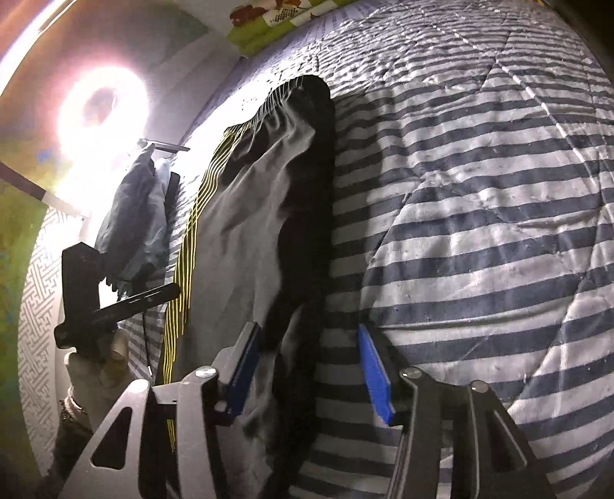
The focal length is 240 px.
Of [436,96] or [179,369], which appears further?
[179,369]

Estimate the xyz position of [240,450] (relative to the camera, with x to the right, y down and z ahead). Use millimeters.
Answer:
(-50, 139, 126)

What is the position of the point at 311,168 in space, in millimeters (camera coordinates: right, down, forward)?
(2, -65, 157)

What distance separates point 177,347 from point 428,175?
0.913 ft

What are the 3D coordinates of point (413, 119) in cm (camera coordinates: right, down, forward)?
(7.8, -10.4, 13.9)

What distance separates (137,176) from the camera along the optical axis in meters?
0.336

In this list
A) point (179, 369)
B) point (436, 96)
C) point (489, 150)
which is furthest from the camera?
point (179, 369)

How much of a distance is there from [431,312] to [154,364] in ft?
1.137

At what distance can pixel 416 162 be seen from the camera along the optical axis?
0.127 metres

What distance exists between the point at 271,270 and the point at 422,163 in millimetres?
115

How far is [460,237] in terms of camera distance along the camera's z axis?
0.099m

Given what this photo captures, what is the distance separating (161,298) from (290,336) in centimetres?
20.3

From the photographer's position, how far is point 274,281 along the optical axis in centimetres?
13.5

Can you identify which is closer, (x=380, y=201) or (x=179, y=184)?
(x=380, y=201)

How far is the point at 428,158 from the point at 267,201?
0.406ft

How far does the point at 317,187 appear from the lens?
15.6 centimetres

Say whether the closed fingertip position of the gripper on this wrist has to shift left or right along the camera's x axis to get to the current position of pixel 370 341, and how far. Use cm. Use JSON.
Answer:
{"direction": "right", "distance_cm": 2.7}

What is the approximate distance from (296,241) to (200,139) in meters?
0.566

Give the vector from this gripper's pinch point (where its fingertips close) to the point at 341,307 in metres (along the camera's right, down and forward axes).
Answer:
(0.018, -0.010, 0.002)

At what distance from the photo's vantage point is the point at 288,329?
131mm

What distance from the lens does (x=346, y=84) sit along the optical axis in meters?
0.209

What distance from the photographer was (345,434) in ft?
0.332

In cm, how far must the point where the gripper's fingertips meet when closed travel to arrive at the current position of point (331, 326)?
1.3

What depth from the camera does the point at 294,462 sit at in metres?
0.109

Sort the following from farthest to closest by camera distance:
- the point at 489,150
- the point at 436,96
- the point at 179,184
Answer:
the point at 179,184 → the point at 436,96 → the point at 489,150

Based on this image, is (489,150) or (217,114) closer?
(489,150)

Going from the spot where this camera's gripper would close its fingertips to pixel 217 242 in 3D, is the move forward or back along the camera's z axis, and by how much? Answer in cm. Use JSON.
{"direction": "forward", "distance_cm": 8.6}
